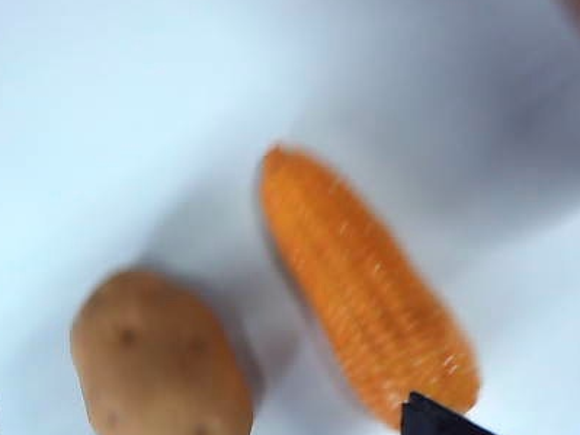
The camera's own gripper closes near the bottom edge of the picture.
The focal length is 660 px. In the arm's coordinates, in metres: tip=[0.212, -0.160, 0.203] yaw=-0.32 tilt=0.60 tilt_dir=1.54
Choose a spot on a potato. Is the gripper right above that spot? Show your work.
Potato: pixel (159, 371)
Going straight down, the gripper lands at: (273, 422)
Error right in the picture ≈ -0.037 m
Error up in the picture ≈ 0.018 m
Picture right, in the arm's axes = (cos(yaw), sin(yaw)) = (cos(-0.32), sin(-0.32)) = (0.949, -0.315)
Picture up, in the arm's axes = (-sin(yaw), cos(yaw)) = (0.315, 0.949)
Move = error right * picture right + error up * picture up = -0.037 * (0.949, -0.315) + 0.018 * (0.315, 0.949) = (-0.029, 0.029) m
Target = tip + move = (0.212, -0.160) + (-0.029, 0.029) = (0.183, -0.131) m
Length of the move = sqrt((-0.029)^2 + 0.029^2) = 0.041 m
Lined up (within 0.02 m)? 0.041 >= 0.02, so no
